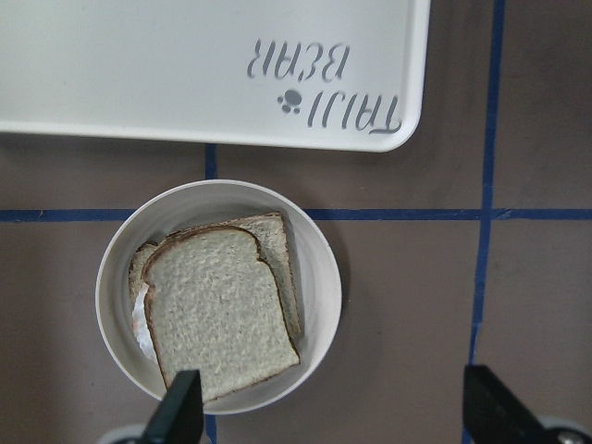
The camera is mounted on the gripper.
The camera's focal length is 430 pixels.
1. camera view, up or down, to get the fingers pointed at the round off-white plate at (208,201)
up
2. Compute the distance along the gripper's forward axis from the finger tips to the round off-white plate. [millimeters]
200
3. how much do we shift the wrist sideways to center the fingers on the round off-white plate
[millimeters] Use signs: + is left.
+86
